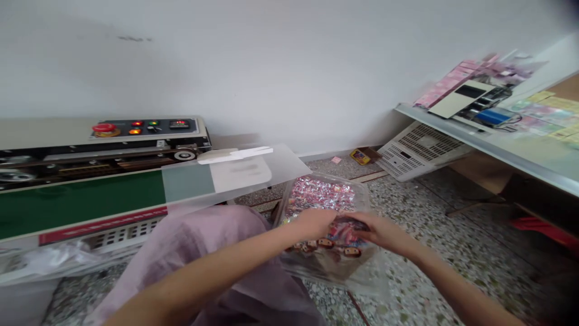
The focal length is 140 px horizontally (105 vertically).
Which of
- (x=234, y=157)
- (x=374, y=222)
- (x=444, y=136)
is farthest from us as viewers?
(x=444, y=136)

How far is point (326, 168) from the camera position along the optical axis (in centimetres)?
122.5

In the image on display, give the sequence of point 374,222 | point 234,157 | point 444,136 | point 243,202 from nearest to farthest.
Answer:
1. point 374,222
2. point 234,157
3. point 243,202
4. point 444,136

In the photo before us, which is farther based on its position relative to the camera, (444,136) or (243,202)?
(444,136)

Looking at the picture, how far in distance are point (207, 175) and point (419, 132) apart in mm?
1462

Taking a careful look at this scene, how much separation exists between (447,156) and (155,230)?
1611 millimetres

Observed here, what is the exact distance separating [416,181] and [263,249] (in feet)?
5.854

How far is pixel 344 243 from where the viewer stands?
0.384m

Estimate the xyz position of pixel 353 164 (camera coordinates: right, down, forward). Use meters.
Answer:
(0.640, 0.029, 1.331)

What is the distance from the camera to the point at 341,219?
13.59 inches

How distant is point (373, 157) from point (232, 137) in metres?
1.315

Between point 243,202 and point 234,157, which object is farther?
point 243,202

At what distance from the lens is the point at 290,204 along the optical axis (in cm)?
56.1

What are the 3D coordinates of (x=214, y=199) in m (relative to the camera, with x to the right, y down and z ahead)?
(-0.177, 0.124, 0.356)

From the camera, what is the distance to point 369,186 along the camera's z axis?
1.178 m

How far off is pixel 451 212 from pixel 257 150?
1.832m

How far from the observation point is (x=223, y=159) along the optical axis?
0.452 meters

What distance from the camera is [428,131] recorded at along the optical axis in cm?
102.3

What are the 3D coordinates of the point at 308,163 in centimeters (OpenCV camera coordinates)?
(20.5, 1.4, 122.3)

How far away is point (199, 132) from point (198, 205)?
0.276m

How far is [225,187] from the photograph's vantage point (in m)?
0.379

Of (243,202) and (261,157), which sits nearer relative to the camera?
(261,157)

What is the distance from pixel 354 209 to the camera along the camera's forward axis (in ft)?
1.918
